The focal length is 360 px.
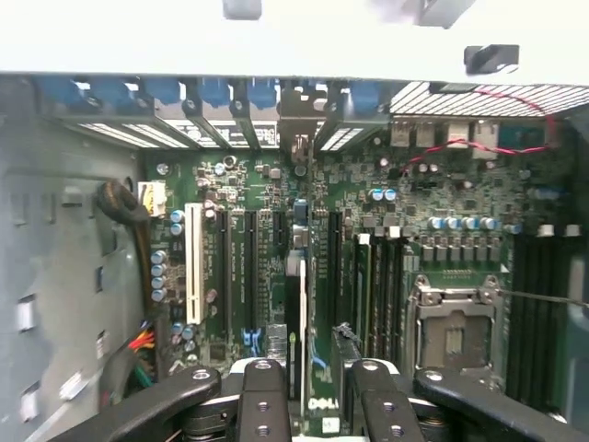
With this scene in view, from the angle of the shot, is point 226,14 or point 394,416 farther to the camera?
point 226,14

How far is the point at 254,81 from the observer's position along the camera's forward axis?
14.0 cm

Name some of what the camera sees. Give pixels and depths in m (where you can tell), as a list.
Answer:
- gpu (295, 313)
- motherboard (249, 185): 0.266 m

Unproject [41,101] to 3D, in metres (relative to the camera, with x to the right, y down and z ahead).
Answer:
(-0.106, -0.052, 0.151)

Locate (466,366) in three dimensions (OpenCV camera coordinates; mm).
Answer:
(134, 110, 279)

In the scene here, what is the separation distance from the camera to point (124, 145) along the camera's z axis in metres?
0.235

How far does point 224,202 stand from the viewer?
0.266 m

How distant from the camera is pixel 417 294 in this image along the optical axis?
0.272 metres

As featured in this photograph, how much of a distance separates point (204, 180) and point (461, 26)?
23.1 centimetres

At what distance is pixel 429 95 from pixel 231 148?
0.138 meters

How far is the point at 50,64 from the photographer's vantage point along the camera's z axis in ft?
0.365

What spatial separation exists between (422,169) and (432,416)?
0.642 feet

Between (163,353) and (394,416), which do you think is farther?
(163,353)

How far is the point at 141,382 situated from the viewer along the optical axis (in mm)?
240

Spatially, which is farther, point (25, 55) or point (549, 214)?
point (549, 214)

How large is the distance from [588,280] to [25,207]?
358mm

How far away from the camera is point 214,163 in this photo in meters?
0.263

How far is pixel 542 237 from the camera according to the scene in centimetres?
27.2
